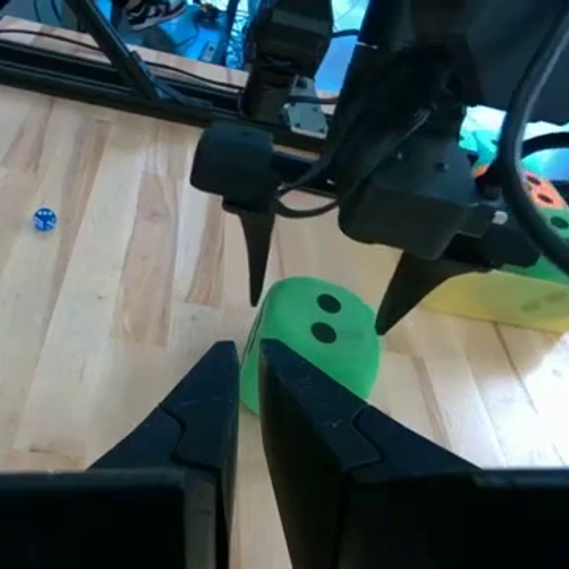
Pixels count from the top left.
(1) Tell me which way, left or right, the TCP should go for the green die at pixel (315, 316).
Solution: right
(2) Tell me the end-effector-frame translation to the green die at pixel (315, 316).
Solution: 5.7 cm to the right, 8.2 cm down, 20.6 cm forward
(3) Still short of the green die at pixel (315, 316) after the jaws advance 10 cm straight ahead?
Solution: yes
